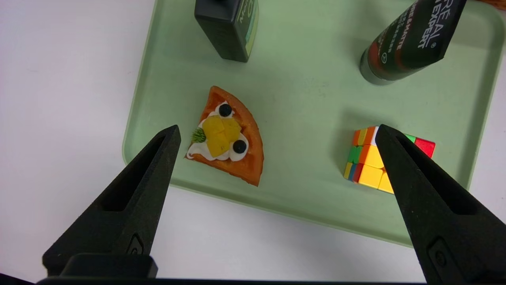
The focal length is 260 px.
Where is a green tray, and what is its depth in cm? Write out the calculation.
Pixel: (300, 99)
Edges: (144, 48), (482, 134)
Apparent span = sqrt((482 - 144)**2 + (134 - 48)**2) = 349 px
Physical span ~ 38.5 cm
Depth = focal length * physical span / apparent span = 260 * 38.5 / 349 = 28.7 cm
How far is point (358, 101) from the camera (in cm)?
28.6
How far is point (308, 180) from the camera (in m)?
0.291
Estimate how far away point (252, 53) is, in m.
0.297
